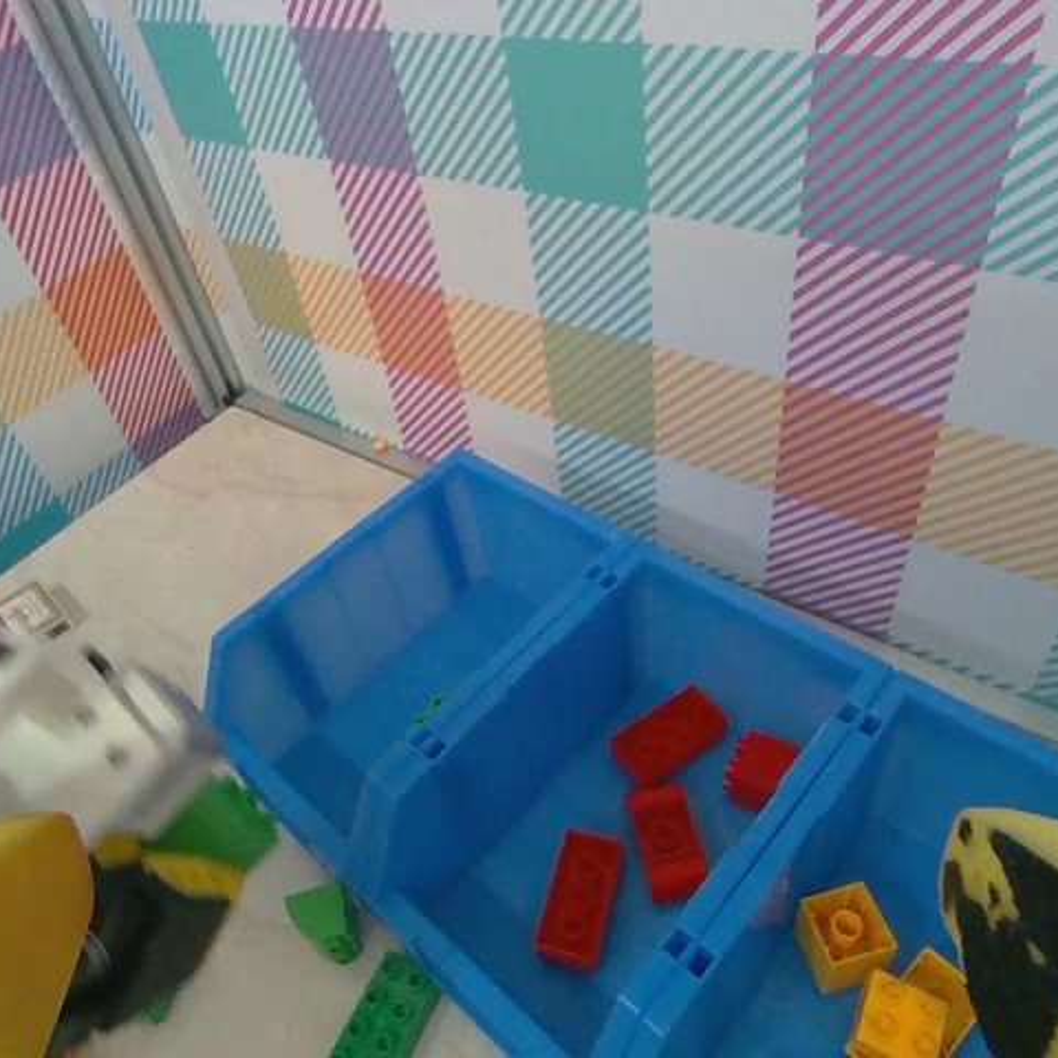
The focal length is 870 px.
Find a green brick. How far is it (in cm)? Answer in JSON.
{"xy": [322, 913], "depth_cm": 45.6}
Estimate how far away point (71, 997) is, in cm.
26.2
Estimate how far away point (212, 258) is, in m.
0.805
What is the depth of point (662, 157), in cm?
46.0
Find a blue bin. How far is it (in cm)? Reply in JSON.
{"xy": [463, 821], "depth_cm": 45.8}
